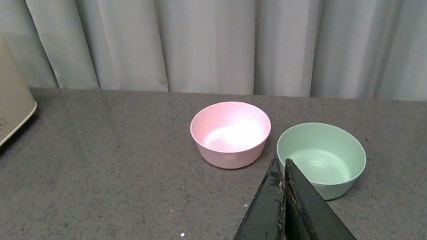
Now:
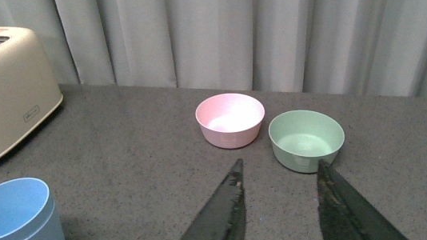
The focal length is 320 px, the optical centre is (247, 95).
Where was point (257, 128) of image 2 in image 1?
[262, 145]
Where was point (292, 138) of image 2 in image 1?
[303, 154]
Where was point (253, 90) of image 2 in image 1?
[255, 94]
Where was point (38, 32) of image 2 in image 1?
[5, 29]
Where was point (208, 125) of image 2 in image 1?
[204, 142]
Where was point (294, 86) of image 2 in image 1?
[301, 90]
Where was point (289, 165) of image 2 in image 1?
hidden
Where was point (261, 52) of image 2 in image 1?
[264, 52]
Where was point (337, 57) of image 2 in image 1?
[349, 57]
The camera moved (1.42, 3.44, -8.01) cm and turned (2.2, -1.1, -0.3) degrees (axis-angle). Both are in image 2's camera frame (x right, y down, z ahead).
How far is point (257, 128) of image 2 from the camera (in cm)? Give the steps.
Match in image 1: (262, 145)
Lens distortion: small
Without the rotation = (262, 145) rotated by (-2.2, 1.1, 0.3) degrees = (268, 158)
Parallax in y = 158 - 128 = 30 px
Pixels from centre = 158 - 95 = 63 px
Depth = (focal length × move down - pixels from centre × move ahead) / parallax = (320 × 3.44 - 63 × (-8.01)) / 30 = (1100.8 - (-504.63)) / 30 = 1605.43 / 30 = 53.5 cm
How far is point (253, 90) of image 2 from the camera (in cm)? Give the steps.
Match in image 1: (255, 94)
Lens distortion: small
Without the rotation = (255, 94) rotated by (-2.2, 1.1, 0.3) degrees = (261, 106)
Parallax in y = 106 - 90 = 16 px
Pixels from centre = 106 - 95 = 11 px
Depth = (focal length × move down - pixels from centre × move ahead) / parallax = (320 × 3.44 - 11 × (-8.01)) / 16 = (1100.8 - (-88.11)) / 16 = 1188.91 / 16 = 74.3 cm
